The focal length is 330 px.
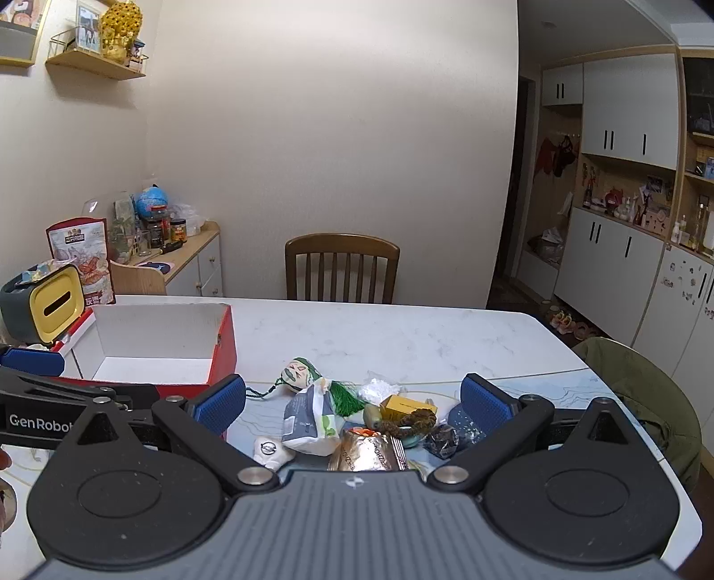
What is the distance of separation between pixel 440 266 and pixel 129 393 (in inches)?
57.33

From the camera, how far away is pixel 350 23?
1.019 meters

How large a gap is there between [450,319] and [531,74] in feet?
9.985

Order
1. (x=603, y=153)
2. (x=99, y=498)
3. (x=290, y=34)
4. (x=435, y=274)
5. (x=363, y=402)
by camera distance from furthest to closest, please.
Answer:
(x=603, y=153) → (x=435, y=274) → (x=290, y=34) → (x=363, y=402) → (x=99, y=498)

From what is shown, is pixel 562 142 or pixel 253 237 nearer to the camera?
pixel 253 237

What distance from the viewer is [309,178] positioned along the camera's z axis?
127.3cm

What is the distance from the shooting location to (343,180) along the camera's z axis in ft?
4.237

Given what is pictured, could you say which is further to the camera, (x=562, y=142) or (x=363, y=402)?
(x=562, y=142)

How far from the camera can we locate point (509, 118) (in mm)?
1229

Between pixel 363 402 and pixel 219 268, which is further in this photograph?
pixel 219 268

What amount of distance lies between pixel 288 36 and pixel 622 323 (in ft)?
8.278

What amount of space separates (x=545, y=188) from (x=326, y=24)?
2.605 metres

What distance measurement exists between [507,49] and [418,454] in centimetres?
163.1

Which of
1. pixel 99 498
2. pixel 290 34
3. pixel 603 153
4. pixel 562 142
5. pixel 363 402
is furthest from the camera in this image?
pixel 562 142

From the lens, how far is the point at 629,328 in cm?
165.8

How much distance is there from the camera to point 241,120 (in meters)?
1.142

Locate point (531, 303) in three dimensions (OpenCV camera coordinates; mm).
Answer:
(1632, 45, 2767)

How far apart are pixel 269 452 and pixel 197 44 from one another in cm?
148.4

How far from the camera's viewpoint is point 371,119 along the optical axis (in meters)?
1.202

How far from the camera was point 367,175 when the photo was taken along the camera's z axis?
1.293 m

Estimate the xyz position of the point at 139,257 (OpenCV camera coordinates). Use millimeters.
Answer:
(-705, -134, 933)

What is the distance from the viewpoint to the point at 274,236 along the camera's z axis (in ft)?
4.440

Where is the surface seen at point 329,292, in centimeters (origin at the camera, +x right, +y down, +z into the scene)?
(-10.1, -2.6, 138.9)
